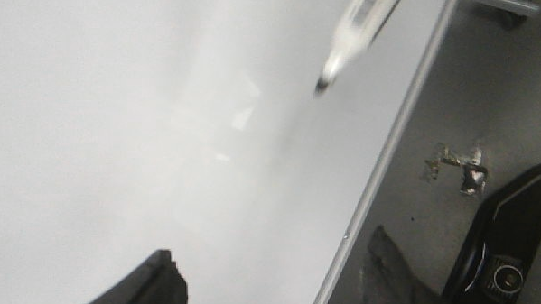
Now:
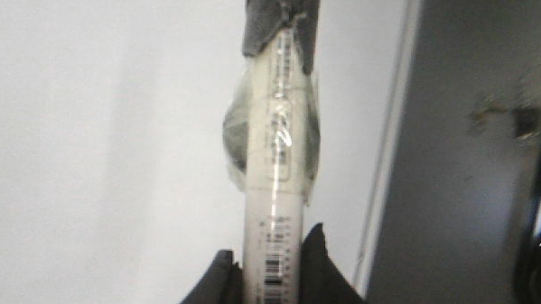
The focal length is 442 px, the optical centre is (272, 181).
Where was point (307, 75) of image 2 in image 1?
moved
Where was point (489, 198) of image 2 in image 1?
[428, 239]
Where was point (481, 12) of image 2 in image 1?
[454, 74]
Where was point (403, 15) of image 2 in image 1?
[434, 31]
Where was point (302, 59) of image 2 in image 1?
moved
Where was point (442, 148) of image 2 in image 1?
[397, 185]
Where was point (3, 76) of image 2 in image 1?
out of view
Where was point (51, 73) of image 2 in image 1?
out of view
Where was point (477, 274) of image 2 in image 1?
out of view
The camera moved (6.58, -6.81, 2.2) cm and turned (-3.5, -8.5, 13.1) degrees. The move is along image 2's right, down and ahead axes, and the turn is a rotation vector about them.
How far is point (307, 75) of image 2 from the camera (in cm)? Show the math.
Same point in image 1: it moved, so can't triangulate
Depth ≈ 11.3 cm
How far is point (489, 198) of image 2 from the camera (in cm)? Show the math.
Same point in image 1: (428, 239)
Lens distortion: small
Corrected for the turn = (428, 239) rotated by (3.5, 8.5, -13.1) degrees = (512, 168)
Disparity in y = 168 - 198 = -30 px
Pixels from centre = 168 - 181 = -13 px
Depth = (focal length · move down - pixels from centre · move ahead) / disparity = (442 · (-6.81) - (-13) · 2.2) / (-30) = (-3010.02 - (-28.6)) / (-30) = -2981.42 / (-30) = 99.4 cm
